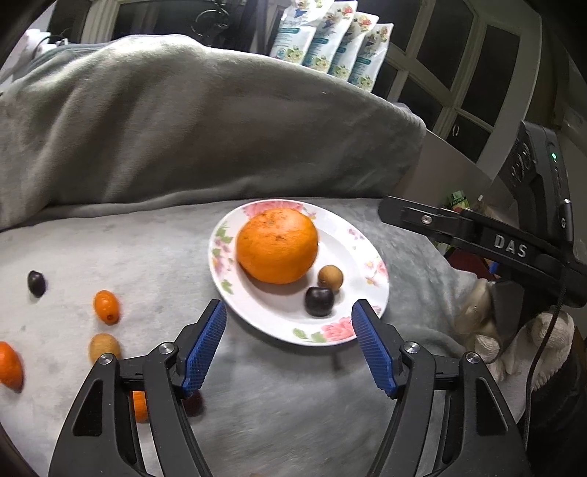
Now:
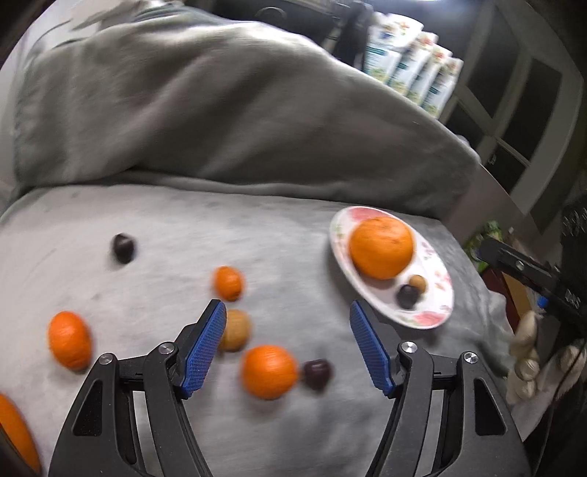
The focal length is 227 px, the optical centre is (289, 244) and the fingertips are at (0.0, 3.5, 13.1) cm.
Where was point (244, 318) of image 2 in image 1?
[108, 342]
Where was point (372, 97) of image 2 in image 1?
[256, 76]
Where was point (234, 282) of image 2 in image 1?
[108, 305]
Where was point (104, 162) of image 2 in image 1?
[23, 205]
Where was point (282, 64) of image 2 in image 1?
[148, 71]
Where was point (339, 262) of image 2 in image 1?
[211, 272]
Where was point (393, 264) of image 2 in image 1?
[282, 265]
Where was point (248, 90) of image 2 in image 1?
[121, 107]
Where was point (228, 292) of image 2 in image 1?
[105, 316]
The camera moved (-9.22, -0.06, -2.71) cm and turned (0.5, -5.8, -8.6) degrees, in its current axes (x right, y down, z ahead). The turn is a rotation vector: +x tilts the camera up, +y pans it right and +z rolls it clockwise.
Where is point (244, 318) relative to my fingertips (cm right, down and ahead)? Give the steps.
In image 1: (108, 342)
Lens distortion: too large to triangulate
Depth ≈ 14.7 cm
Right of the camera ≈ -3.0 cm
Down from the camera ≈ 5.1 cm
Offset = (right, down, depth) - fingertips = (-3.0, 5.1, 14.7) - (0.0, 3.5, 13.1) = (-3.0, 1.6, 1.6) cm
If I closed now, would that point be between the fingertips? no
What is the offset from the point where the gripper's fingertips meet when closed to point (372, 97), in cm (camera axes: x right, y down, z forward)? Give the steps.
In image 1: (256, 76)
Lens distortion: too large to triangulate
Depth ≈ 22.7 cm
Right of the camera ≈ 10.4 cm
Down from the camera ≈ -18.5 cm
Offset = (right, down, depth) - fingertips = (10.4, -18.5, 22.7) - (0.0, 3.5, 13.1) = (10.4, -22.0, 9.6) cm
If I closed now, would that point be between the fingertips? no
